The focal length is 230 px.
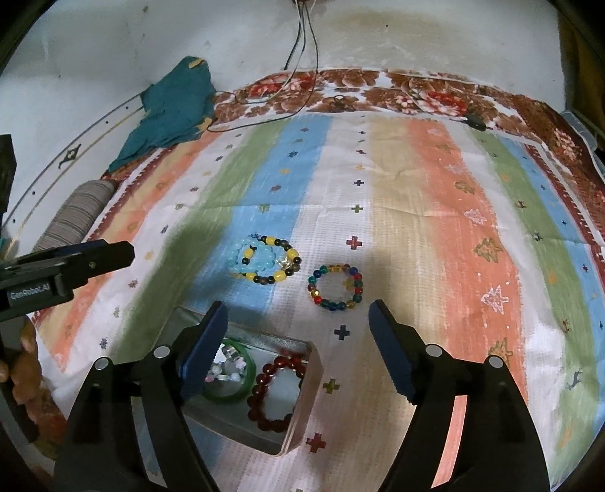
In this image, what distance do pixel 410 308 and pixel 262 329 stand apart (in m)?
0.162

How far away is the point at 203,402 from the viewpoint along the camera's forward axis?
0.621ft

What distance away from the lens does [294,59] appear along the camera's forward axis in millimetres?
721

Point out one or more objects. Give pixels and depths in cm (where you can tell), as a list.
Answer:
- dark red bead bracelet [278, 394]
- metal tin [303, 397]: 13.4 cm
- green bangle [246, 390]
- multicolour bracelet [335, 288]

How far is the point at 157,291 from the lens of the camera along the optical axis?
29.0cm

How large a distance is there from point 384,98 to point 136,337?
0.854 meters

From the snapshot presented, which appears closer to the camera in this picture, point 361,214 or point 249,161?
point 361,214

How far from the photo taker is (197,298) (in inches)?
10.86

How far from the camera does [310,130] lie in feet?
1.732

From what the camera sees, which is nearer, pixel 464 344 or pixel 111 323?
pixel 464 344

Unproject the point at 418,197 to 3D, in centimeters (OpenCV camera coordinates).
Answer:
(17.8, -7.6, 32.0)

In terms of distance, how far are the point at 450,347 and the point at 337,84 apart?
2.840ft

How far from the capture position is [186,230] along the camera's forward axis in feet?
1.196

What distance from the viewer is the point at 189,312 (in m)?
0.198

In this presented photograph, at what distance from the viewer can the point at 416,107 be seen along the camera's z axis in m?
0.551

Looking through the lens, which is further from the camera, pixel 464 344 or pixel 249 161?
pixel 249 161

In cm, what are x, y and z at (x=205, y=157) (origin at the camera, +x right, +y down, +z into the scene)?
(-25.3, -23.6, 54.0)

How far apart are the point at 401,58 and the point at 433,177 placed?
26.32 inches
